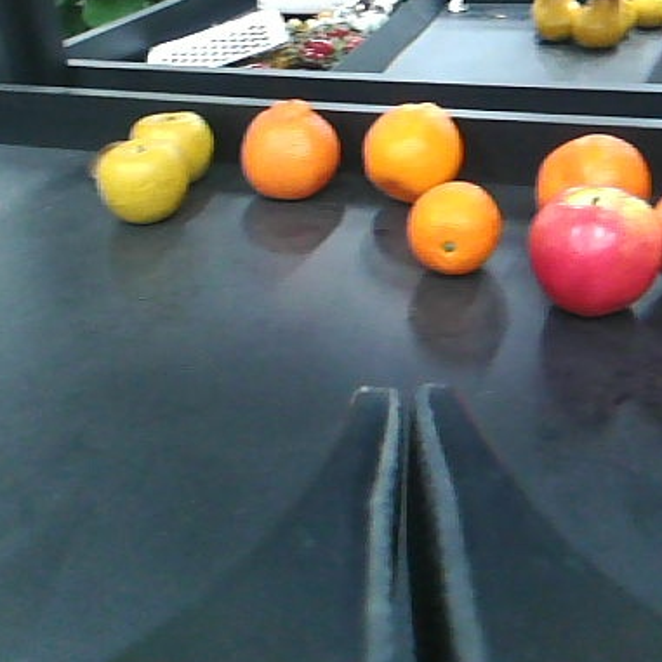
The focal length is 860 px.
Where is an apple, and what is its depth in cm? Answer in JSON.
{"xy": [595, 238], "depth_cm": 59.5}
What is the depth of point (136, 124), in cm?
99.1
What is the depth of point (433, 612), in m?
0.089
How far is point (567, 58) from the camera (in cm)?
128.0
